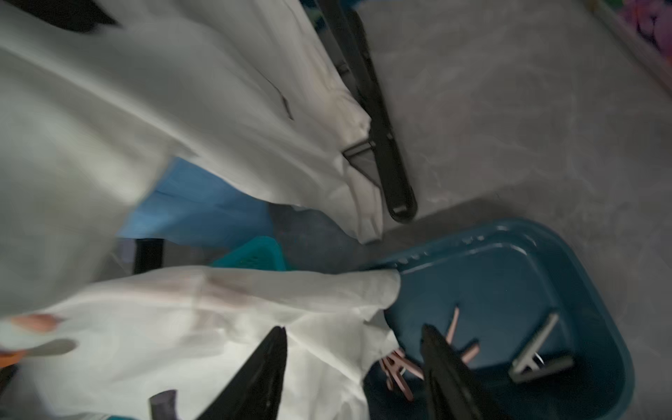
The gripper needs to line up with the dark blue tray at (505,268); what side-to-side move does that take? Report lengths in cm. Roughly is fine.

My estimate is 18 centimeters right.

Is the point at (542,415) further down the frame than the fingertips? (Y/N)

Y.

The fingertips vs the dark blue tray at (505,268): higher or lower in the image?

The fingertips are lower in the image.

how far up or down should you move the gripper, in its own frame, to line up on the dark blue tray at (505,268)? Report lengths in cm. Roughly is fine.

Move 10 centimeters down.

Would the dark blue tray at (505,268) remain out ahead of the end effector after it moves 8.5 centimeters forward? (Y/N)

Y.

